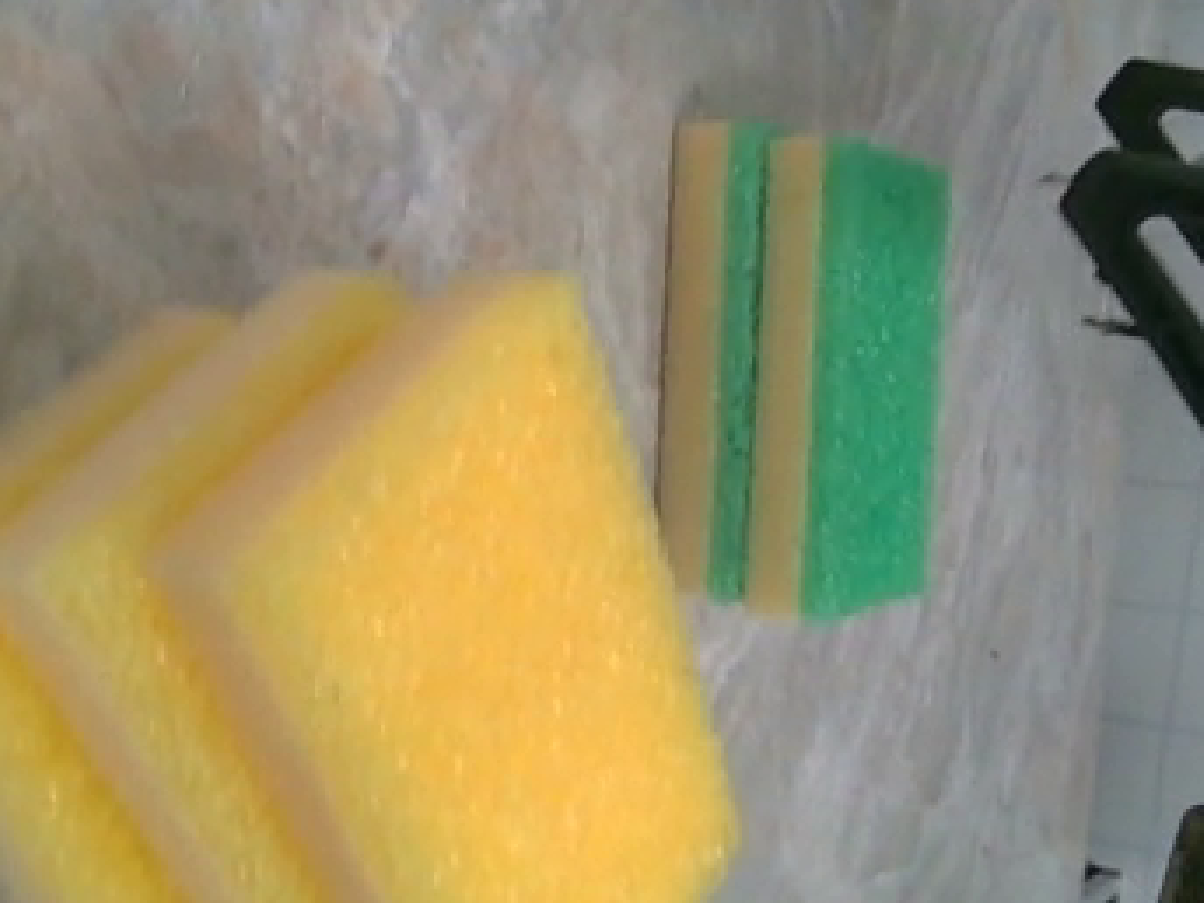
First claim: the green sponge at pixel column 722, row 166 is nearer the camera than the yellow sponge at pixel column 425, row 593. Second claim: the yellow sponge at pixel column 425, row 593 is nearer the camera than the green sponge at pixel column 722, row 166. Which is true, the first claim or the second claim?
the second claim
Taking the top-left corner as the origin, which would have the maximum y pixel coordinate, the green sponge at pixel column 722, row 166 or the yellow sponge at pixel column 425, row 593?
the yellow sponge
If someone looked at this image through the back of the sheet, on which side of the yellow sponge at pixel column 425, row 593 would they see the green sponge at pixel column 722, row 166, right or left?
left
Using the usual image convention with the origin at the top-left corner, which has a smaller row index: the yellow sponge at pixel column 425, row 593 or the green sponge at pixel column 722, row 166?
the green sponge
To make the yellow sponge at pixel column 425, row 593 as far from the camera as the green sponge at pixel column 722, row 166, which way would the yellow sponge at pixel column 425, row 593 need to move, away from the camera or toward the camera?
away from the camera
